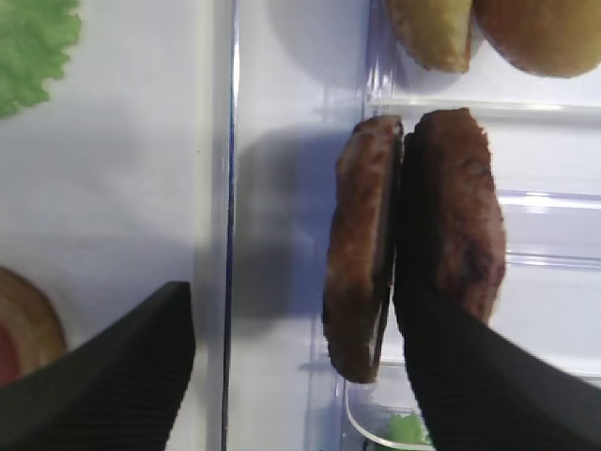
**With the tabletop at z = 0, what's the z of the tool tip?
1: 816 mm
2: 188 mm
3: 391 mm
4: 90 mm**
4

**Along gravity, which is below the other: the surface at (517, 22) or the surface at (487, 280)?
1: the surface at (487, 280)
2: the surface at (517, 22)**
2

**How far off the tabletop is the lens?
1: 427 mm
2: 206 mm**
2

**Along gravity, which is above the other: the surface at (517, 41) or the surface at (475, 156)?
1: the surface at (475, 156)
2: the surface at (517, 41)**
1

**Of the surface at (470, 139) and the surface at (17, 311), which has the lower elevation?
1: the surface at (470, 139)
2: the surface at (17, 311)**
2

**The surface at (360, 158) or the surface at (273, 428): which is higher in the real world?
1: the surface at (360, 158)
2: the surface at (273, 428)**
1

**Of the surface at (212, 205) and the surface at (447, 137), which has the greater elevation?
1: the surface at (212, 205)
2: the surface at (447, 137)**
2

